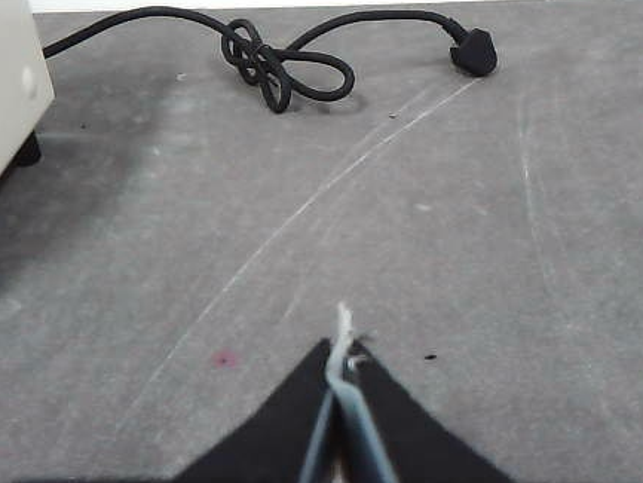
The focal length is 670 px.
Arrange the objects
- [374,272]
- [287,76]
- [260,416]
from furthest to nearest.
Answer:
[287,76] → [374,272] → [260,416]

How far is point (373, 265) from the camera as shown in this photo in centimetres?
33.9

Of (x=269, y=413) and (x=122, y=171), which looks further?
(x=122, y=171)

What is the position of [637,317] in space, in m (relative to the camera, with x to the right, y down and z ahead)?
(0.142, 0.034, 0.299)

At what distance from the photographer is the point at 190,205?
0.393m

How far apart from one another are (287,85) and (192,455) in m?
0.301

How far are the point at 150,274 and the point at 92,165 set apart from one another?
131 millimetres

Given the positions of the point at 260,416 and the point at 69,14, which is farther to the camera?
the point at 69,14

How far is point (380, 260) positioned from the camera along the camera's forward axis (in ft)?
1.124

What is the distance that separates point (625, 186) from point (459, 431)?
214mm

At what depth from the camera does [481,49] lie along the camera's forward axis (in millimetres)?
520

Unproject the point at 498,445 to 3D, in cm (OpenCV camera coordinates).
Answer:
(6.5, 7.5, 24.9)

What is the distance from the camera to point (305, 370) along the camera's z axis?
0.361 ft

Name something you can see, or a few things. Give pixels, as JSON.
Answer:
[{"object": "cord", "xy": [285, 57]}]

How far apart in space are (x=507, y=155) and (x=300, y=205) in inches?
5.59

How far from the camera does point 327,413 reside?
0.334 ft

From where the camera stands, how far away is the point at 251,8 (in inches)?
27.79

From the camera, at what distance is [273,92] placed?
50.5 centimetres
